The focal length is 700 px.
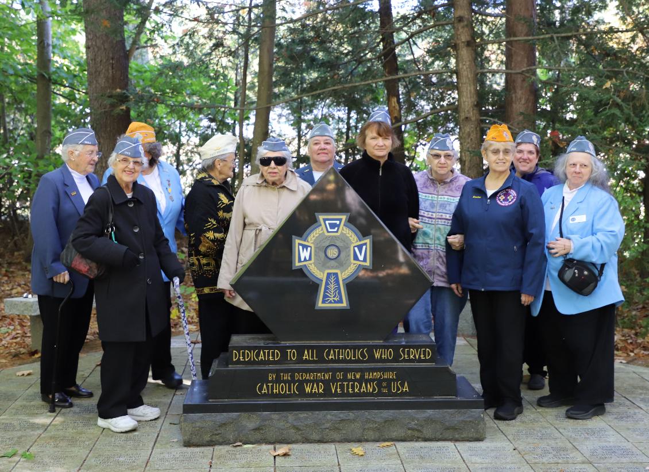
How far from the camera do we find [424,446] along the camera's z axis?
4.05 m

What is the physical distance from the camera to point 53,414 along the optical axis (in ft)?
15.3

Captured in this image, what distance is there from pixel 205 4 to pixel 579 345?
240 inches

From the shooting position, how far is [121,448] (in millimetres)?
4031

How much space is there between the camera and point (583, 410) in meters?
4.59

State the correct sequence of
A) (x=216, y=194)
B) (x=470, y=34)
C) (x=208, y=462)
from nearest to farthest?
(x=208, y=462)
(x=216, y=194)
(x=470, y=34)

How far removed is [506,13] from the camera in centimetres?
838

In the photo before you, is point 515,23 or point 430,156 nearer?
point 430,156

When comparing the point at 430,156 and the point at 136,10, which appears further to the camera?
the point at 136,10

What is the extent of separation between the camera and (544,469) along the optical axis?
12.1 ft

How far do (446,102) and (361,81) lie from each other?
5.37 feet

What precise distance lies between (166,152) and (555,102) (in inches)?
305

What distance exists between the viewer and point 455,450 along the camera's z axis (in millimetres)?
3994

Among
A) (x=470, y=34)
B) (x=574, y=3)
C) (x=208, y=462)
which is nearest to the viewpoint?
(x=208, y=462)

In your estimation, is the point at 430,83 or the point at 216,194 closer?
the point at 216,194

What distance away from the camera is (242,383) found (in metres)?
4.15

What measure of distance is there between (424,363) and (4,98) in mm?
11173

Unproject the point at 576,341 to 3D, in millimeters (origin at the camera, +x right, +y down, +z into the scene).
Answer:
(1681, 704, 4648)

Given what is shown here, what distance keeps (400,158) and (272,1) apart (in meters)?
3.69

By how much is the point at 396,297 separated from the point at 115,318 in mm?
1710

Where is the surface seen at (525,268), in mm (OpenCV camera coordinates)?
(1269, 203, 4398)

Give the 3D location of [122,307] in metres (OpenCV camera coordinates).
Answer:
(-1.23, 0.44, 4.24)

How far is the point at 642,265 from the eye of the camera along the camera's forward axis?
9.18 m
